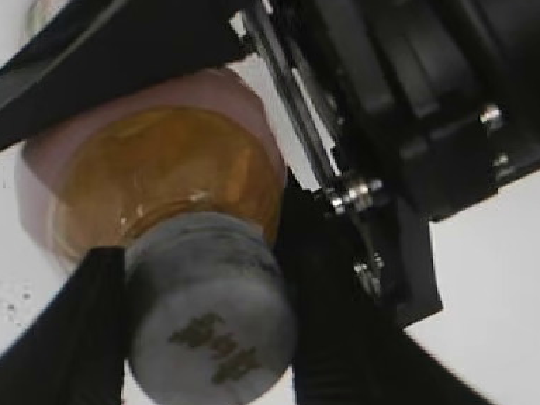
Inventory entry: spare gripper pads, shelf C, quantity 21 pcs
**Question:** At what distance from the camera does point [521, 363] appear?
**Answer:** 49.6 centimeters.

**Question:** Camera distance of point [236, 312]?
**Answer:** 10.5 centimeters.

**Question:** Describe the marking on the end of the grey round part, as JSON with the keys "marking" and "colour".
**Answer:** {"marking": "irregular patches resembling written characters", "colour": "brown"}

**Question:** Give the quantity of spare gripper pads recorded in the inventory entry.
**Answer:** 21 pcs

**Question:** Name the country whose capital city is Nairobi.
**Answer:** Kenya

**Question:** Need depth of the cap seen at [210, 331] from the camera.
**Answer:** 10.6 centimeters.

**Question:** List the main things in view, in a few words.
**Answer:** Black gripper, amber object with grey cap, pale surface

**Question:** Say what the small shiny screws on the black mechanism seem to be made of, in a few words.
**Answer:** Metal

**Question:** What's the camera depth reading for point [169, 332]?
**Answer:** 10.5 centimeters.

